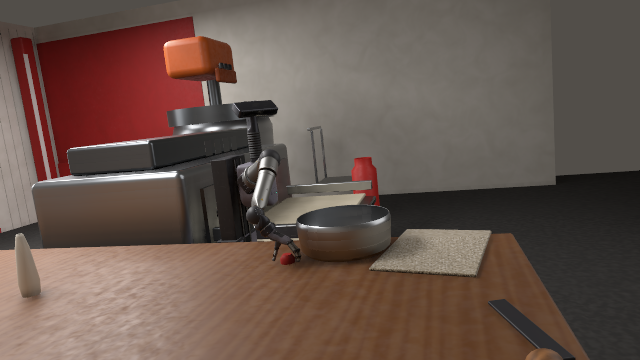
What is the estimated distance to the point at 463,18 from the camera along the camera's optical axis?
669.0cm

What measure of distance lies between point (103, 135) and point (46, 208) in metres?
6.381

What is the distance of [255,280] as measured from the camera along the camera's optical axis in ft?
5.092

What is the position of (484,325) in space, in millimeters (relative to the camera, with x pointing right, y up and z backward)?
(397, -351, -1080)

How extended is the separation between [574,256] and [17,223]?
8.544 metres

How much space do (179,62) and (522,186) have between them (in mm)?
5271

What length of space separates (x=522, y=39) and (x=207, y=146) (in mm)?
5621

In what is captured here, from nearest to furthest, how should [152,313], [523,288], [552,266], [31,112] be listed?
[523,288] < [152,313] < [552,266] < [31,112]

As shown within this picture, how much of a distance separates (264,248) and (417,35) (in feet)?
19.097

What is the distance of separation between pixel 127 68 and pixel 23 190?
113.15 inches

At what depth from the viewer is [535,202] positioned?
5796 mm

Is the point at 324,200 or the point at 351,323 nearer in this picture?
the point at 351,323

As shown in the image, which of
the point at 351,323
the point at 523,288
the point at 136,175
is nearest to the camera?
the point at 351,323

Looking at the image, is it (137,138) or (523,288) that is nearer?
(523,288)

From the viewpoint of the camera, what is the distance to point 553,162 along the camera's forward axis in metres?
6.718

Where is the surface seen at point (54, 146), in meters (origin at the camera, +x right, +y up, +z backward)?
(-5.197, 0.656, -8.768)

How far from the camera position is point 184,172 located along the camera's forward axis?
98.80 inches

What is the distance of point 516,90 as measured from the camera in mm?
6678

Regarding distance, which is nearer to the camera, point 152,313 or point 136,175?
point 152,313

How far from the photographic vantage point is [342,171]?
7518 mm

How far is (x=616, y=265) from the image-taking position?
11.519ft

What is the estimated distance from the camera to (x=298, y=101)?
750.2 centimetres

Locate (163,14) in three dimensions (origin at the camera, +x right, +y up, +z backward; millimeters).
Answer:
(-2734, 2891, -7825)
